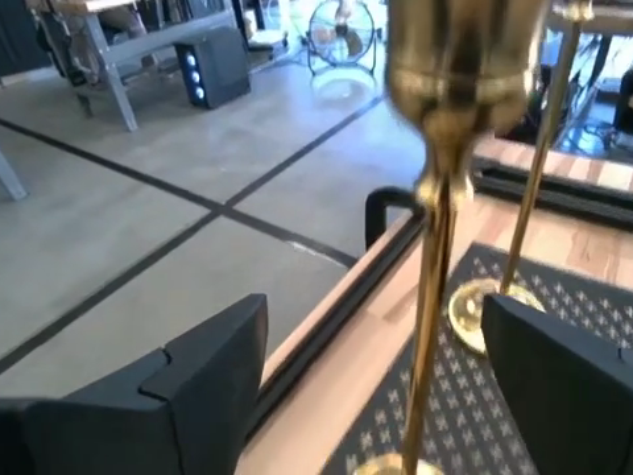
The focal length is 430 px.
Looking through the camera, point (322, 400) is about 0.41 m away.
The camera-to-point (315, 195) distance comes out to 2.28 m.
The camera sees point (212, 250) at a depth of 2.00 m.
